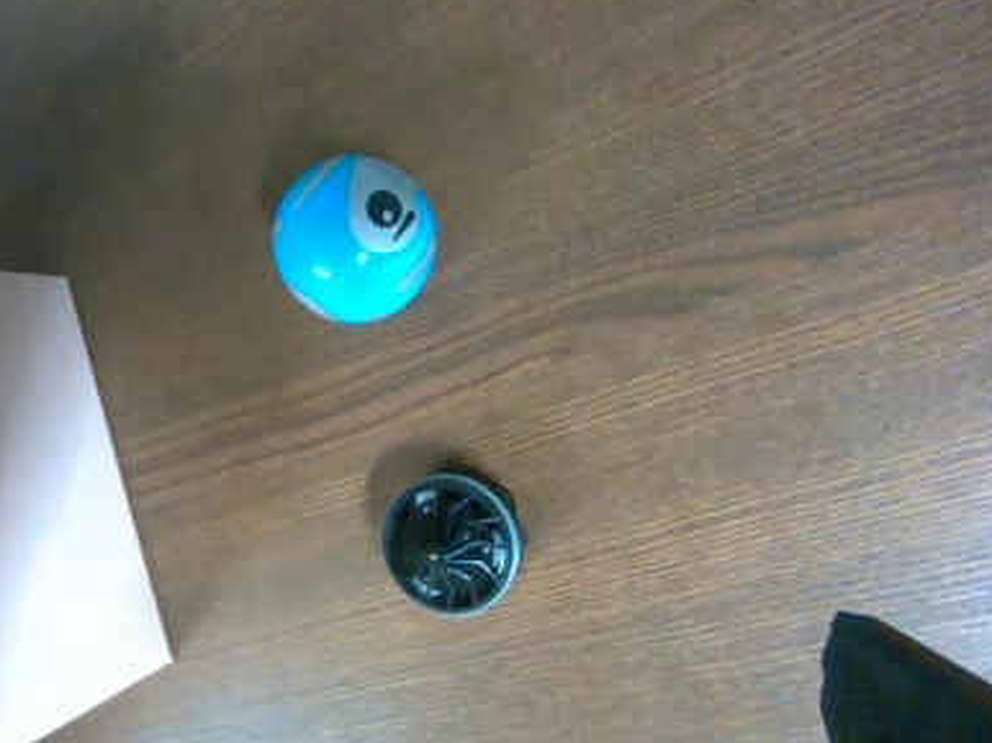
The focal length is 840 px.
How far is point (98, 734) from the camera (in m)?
0.40
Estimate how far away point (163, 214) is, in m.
0.38
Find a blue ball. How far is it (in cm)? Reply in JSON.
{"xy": [353, 232], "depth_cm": 28.1}
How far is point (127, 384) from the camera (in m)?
0.39
